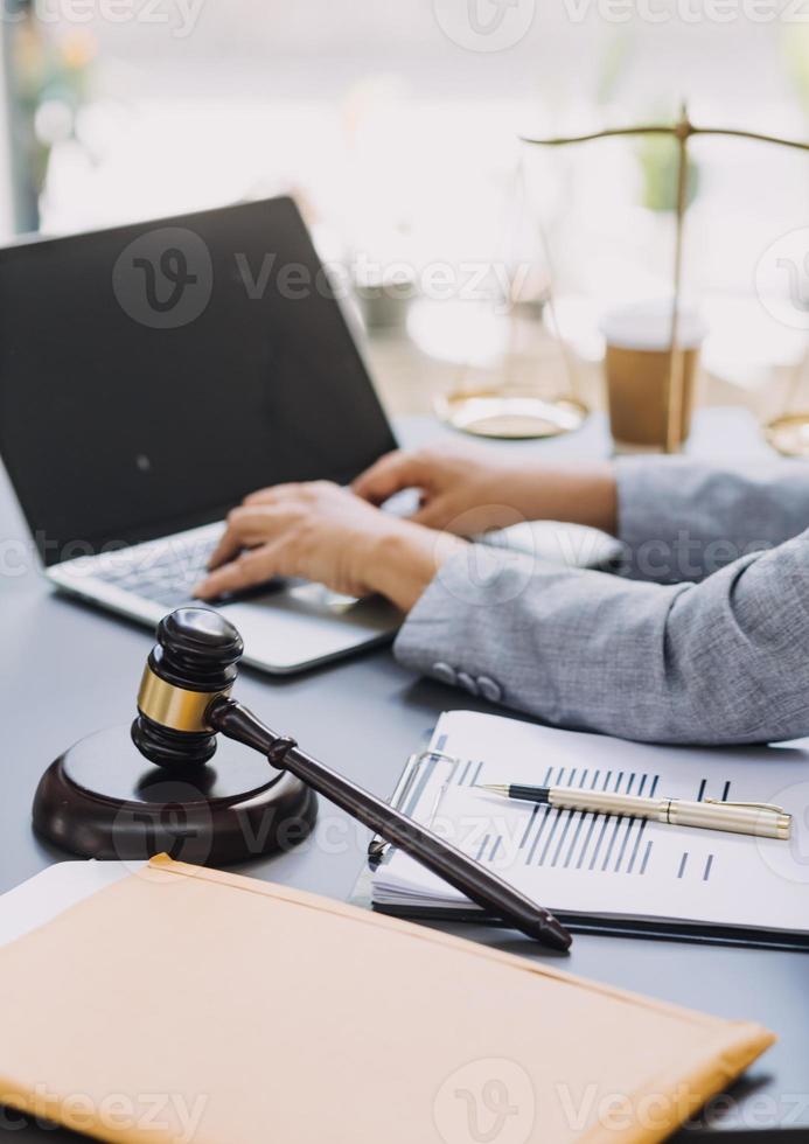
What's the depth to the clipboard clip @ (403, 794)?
Approx. 999 mm
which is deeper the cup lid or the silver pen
The cup lid
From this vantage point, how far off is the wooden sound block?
Approx. 950 mm
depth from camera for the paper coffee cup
Approx. 1456 mm
